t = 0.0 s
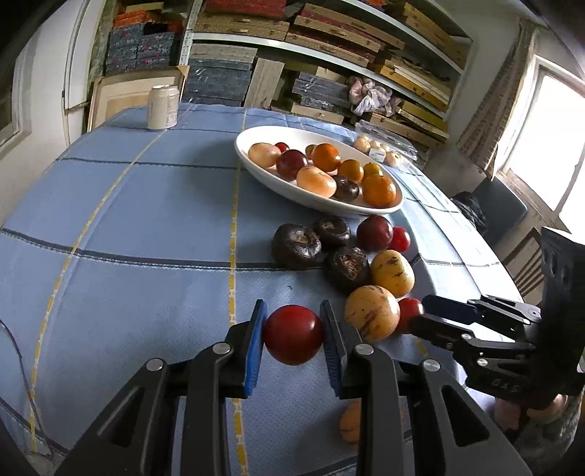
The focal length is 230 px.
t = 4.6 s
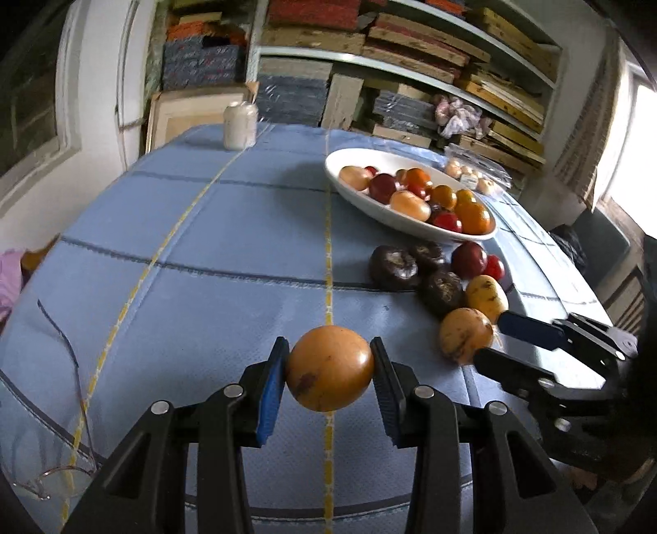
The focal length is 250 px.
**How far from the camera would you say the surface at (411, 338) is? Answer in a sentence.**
The camera's distance to the surface at (411, 338) comes out to 18.2cm.

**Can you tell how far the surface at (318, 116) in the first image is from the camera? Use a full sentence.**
Seen from the camera, the surface at (318, 116) in the first image lies at a depth of 127.3cm.

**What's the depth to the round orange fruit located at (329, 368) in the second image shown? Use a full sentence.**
The estimated depth of the round orange fruit located at (329, 368) in the second image shown from the camera is 9.7cm.

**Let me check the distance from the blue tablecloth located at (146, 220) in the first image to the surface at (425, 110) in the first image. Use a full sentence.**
The blue tablecloth located at (146, 220) in the first image and the surface at (425, 110) in the first image sit about 188.0cm from each other.

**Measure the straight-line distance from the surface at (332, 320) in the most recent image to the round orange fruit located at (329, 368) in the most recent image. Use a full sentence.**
The distance separating the surface at (332, 320) in the most recent image and the round orange fruit located at (329, 368) in the most recent image is roughly 8.7cm.

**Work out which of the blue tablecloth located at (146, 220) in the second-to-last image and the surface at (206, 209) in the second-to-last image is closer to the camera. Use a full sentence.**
Looking at the blue tablecloth located at (146, 220) in the second-to-last image and the surface at (206, 209) in the second-to-last image, the camera sits closer to the blue tablecloth located at (146, 220) in the second-to-last image.

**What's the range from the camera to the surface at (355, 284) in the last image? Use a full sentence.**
The camera depth at the surface at (355, 284) in the last image is 21.4cm.

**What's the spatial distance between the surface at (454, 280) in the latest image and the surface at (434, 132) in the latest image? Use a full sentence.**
Measured in 3D, the distance from the surface at (454, 280) in the latest image to the surface at (434, 132) in the latest image is 144.7cm.

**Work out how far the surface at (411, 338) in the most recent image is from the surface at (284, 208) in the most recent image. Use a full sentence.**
distance from the surface at (411, 338) in the most recent image to the surface at (284, 208) in the most recent image is roughly 19.7cm

